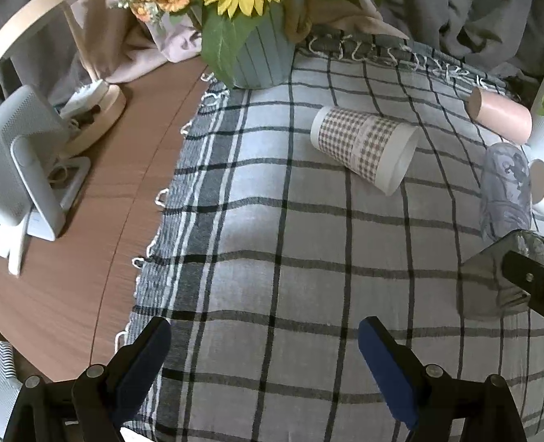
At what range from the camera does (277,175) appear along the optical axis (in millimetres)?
256

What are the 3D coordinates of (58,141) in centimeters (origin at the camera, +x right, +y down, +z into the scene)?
(-27.6, -11.5, 23.3)

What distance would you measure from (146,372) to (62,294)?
0.259 m

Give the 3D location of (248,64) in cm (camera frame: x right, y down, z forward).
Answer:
(-2.9, -21.3, 29.5)

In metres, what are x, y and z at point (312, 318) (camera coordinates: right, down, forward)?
(0.033, 0.077, 0.190)

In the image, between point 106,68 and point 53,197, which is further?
point 106,68

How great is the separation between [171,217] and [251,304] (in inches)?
4.81

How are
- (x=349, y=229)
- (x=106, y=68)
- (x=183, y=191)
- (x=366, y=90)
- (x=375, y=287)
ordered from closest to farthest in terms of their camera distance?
(x=375, y=287) → (x=349, y=229) → (x=183, y=191) → (x=366, y=90) → (x=106, y=68)

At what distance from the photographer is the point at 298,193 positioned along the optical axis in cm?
24.4

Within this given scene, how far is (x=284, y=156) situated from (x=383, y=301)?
0.176 metres

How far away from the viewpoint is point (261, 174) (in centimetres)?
25.9

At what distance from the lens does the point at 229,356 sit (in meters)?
0.180

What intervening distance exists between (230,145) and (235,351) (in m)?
0.218

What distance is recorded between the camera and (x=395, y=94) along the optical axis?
31.9 cm

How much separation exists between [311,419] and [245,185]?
22.2cm

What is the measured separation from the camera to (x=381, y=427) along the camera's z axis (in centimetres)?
14.0

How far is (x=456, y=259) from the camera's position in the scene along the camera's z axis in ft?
0.654

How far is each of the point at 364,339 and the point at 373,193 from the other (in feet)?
0.574

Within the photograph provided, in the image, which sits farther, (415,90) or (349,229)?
(415,90)

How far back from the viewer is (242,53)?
27.6 centimetres

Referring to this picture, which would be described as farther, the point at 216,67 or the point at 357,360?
the point at 216,67

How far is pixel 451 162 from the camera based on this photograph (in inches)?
10.01

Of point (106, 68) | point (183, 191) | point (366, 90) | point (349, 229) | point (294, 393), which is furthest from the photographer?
point (106, 68)
